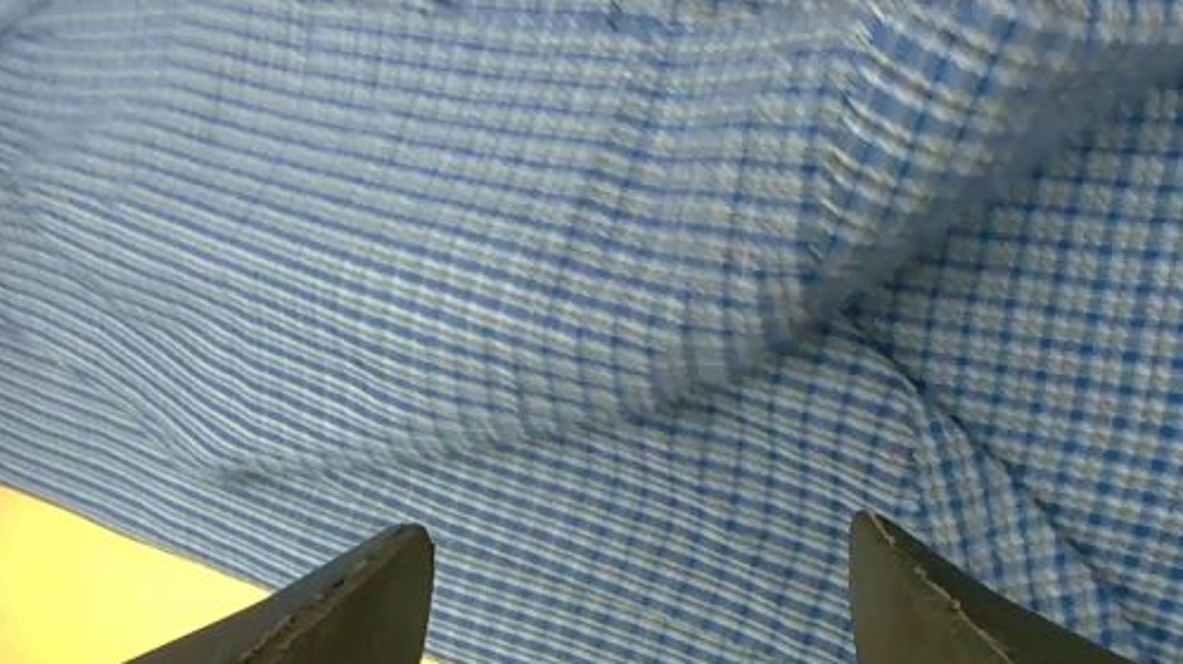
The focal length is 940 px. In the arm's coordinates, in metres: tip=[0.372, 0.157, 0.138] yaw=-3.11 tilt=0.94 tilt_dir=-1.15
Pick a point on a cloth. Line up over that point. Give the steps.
Cloth: at (622, 216)
Going straight down, the gripper lands at: (826, 487)
Gap right in the picture ≈ -0.050 m
Gap up in the picture ≈ 0.069 m
Picture right, in the arm's axes = (cos(yaw), sin(yaw)) = (cos(-3.11), sin(-3.11)) = (-1.000, -0.032)
Picture up, in the arm's axes = (-sin(yaw), cos(yaw)) = (0.032, -1.000)
Move = gap right · picture right + gap up · picture up = -0.050 · (-1.000, -0.032) + 0.069 · (0.032, -1.000) = (0.052, -0.067) m
Goal = tip + move = (0.372, 0.157) + (0.052, -0.067) = (0.424, 0.090) m
Length of the move = √(0.052² + (-0.067)²) = 0.085 m
Lined up to begin with (within 0.02 m)? 0.085 ≥ 0.02, so no
